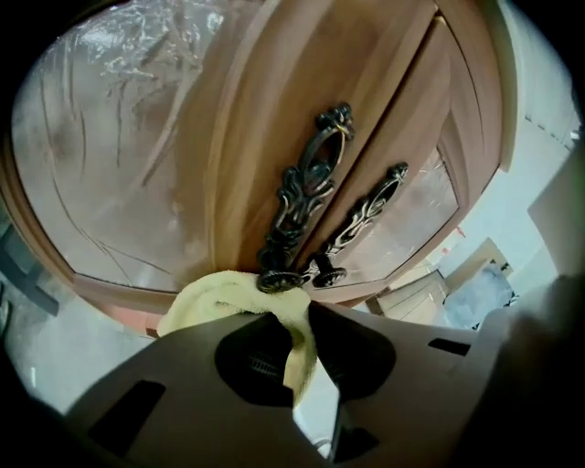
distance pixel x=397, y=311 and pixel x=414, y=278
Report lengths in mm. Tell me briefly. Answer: Measured point to point, pixel x=397, y=311 and pixel x=414, y=278 are 333 millimeters apart.
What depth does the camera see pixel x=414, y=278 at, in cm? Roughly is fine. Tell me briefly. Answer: Pixel x=414, y=278 sits 80 centimeters from the camera.
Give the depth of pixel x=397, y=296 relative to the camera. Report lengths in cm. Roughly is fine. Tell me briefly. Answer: The camera is separated from pixel x=397, y=296 by 74 centimeters.
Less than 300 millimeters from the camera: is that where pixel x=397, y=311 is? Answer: no
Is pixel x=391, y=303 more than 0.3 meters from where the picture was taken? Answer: yes
